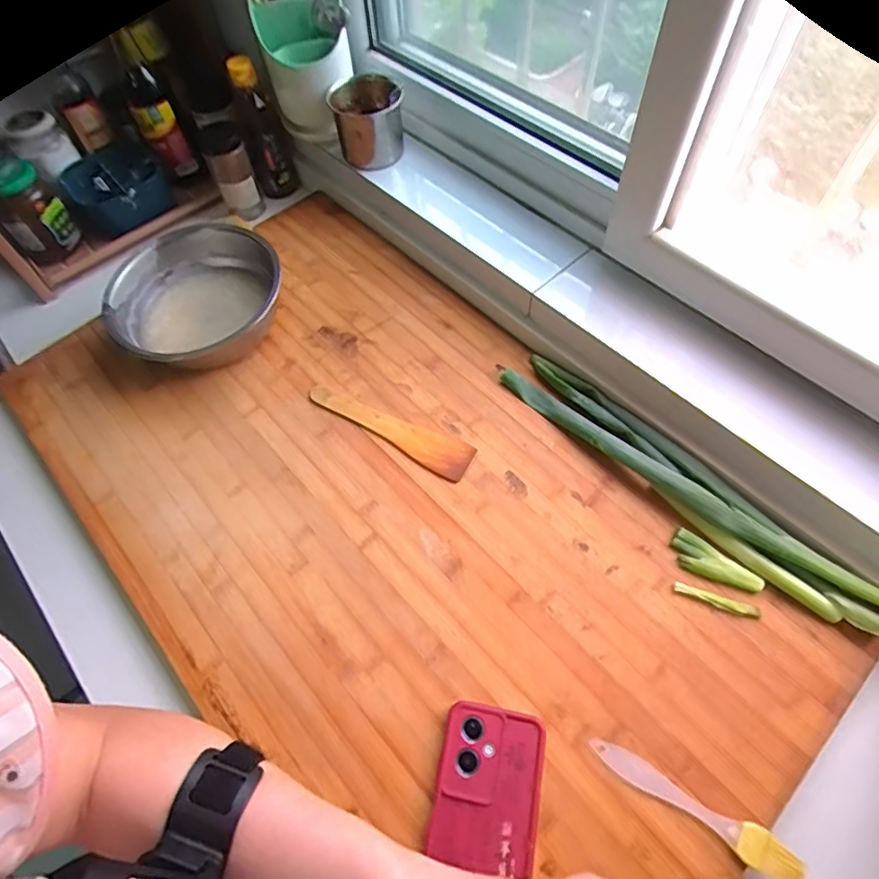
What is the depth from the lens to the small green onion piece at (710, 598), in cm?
49.1
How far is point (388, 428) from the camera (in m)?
0.59
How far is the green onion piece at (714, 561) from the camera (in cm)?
50.4
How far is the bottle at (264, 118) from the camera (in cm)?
69.5
